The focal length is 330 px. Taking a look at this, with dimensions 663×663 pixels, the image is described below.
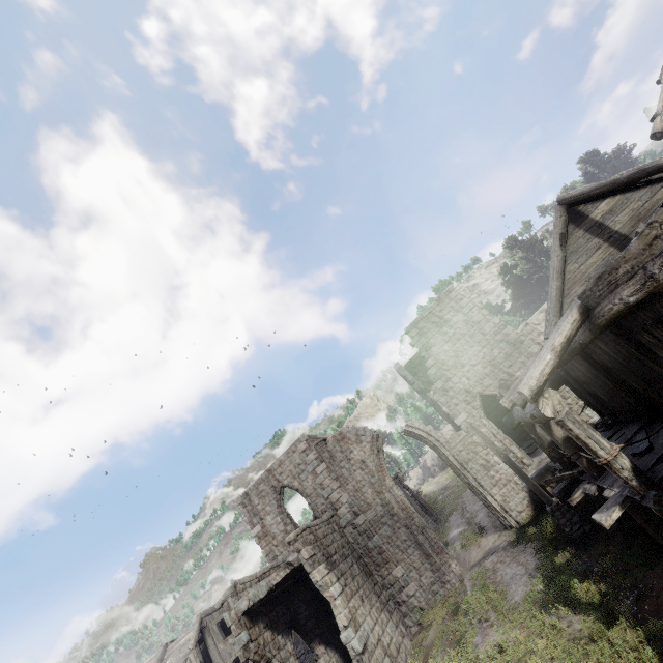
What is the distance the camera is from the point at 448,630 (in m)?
13.1

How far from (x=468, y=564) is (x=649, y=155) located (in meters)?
109

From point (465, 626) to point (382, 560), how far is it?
5.10m

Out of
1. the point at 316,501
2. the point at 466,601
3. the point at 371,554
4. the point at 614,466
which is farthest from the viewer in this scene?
the point at 316,501

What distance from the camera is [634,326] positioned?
648cm

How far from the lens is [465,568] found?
16.2 m

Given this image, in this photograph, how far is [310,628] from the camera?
49.7 feet

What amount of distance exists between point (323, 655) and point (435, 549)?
6.74 meters

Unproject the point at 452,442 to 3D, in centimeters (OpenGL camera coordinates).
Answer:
(651, -600, -1788)

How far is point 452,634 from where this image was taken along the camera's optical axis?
41.8ft

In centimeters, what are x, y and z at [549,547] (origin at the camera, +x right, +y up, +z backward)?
(799, -792, -1215)

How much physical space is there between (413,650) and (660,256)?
17.2 metres

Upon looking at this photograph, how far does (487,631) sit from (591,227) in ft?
47.1

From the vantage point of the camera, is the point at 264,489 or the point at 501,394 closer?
the point at 501,394

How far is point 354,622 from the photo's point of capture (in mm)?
12695

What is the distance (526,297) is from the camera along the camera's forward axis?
52.2 metres

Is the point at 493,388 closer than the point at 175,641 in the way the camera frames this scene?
Yes

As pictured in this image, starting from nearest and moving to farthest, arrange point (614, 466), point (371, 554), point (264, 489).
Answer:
point (614, 466), point (371, 554), point (264, 489)

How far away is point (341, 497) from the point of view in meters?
18.4

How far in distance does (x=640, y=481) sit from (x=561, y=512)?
676 centimetres

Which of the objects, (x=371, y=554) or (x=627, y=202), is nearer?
(x=627, y=202)

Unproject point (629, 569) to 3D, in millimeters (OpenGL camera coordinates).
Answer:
(7763, -6197, -8641)

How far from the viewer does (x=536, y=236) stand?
47531 mm
